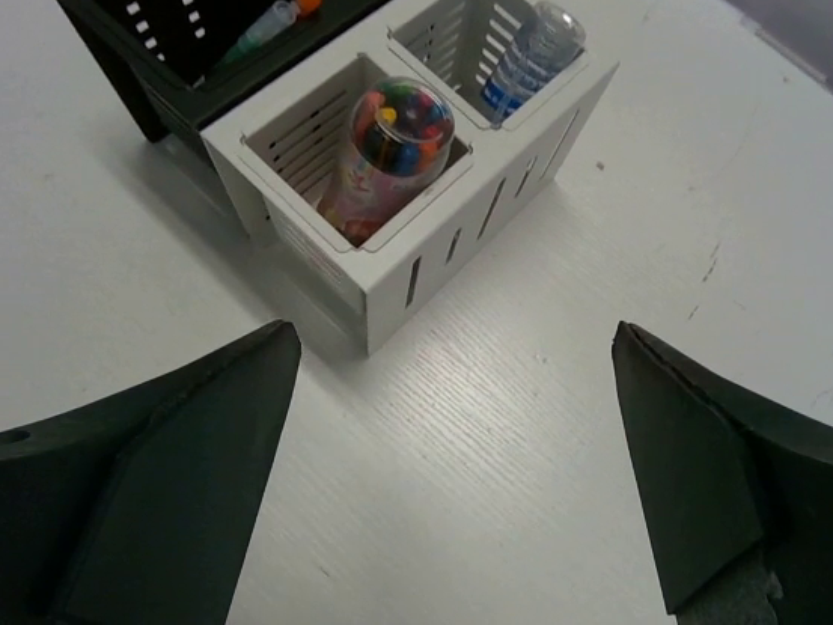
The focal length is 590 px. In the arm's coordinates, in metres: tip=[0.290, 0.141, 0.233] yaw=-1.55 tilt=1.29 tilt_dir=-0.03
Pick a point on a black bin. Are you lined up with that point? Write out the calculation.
Black bin: at (163, 6)
Going straight down, the gripper lands at: (411, 442)
Error right in the picture ≈ -0.148 m
Error up in the picture ≈ 0.208 m
Picture right, in the arm's axes = (cos(yaw), sin(yaw)) = (cos(-1.55), sin(-1.55)) = (0.021, -1.000)
Picture up, in the arm's axes = (-sin(yaw), cos(yaw)) = (1.000, 0.021)
Move = error right × picture right + error up × picture up = -0.148 × (0.021, -1.000) + 0.208 × (1.000, 0.021) = (0.205, 0.152) m
New position = tip + move = (0.290, 0.141) + (0.205, 0.152) = (0.495, 0.293) m
Length of the move = √(0.205² + 0.152²) = 0.255 m
Lined up (within 0.02 m)? 0.255 ≥ 0.02, so no
